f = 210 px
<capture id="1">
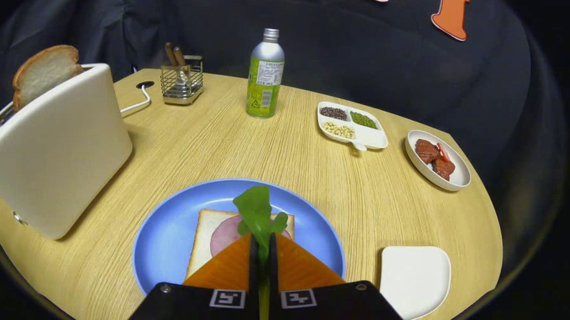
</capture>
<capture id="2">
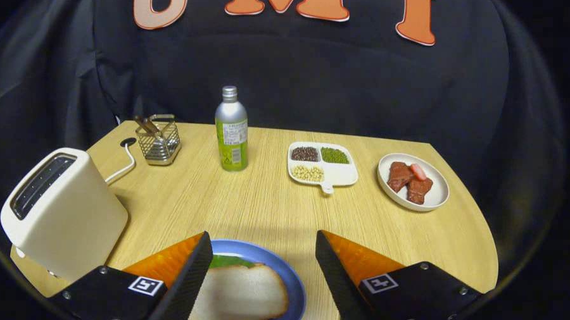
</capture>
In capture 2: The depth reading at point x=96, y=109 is 599 millimeters.
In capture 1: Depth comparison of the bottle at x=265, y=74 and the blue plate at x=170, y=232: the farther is the bottle.
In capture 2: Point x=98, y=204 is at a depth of 194 millimeters.
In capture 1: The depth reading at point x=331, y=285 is 79 millimeters.
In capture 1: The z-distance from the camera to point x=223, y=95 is 471 millimeters.
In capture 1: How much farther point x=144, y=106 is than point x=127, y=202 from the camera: 169 millimeters.
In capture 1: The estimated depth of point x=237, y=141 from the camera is 339 millimeters.
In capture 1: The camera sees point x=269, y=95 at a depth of 375 millimeters.
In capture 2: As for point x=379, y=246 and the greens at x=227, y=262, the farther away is point x=379, y=246.
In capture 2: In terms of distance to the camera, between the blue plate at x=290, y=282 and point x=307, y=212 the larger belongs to point x=307, y=212.
